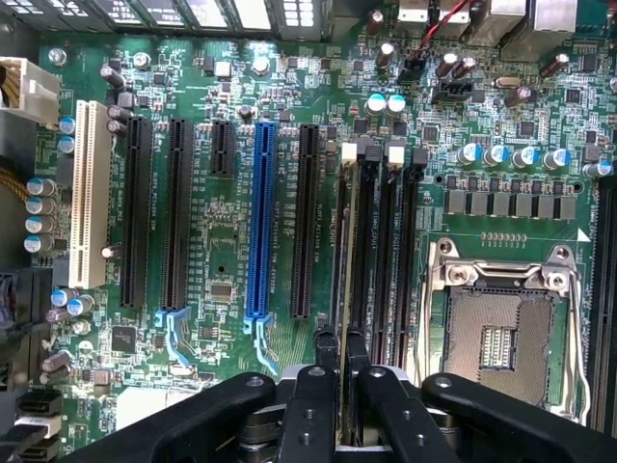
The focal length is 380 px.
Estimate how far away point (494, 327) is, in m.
0.181
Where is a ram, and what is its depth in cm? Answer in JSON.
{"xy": [344, 252], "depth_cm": 18.2}
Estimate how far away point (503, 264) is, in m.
0.179
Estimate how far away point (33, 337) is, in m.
0.176
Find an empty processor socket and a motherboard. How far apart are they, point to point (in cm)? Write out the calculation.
Empty processor socket: pixel (501, 333), depth ≈ 18.1 cm
Motherboard: pixel (223, 241), depth ≈ 18.5 cm
Difference in the image plane ≈ 14.1 cm
Depth difference = 18.5 - 18.1 = 0.4 cm
Straight-line distance = √(difference in the image plane² + depth difference²) = √(14.1² + 0.4²) = 14.1 cm
